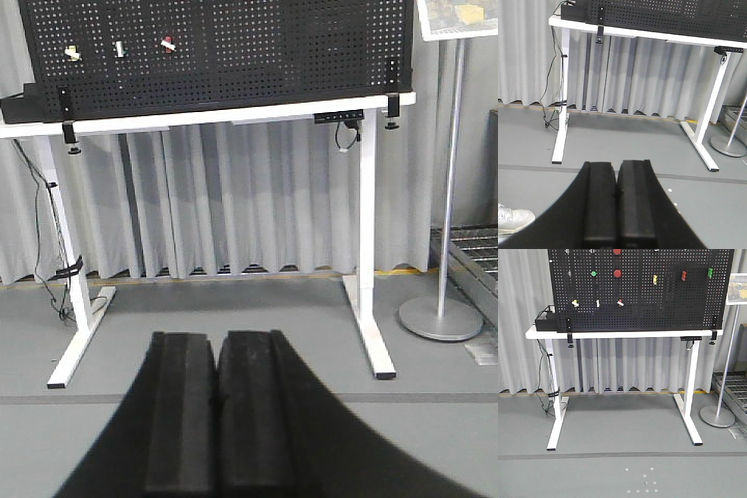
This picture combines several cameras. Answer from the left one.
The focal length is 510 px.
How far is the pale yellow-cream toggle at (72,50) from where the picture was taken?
129.8 cm
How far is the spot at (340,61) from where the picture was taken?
132.7 cm
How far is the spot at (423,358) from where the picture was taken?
169.2 cm
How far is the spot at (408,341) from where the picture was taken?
178.1 cm
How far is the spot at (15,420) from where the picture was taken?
150.7 cm
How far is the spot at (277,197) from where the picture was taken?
216.7 cm
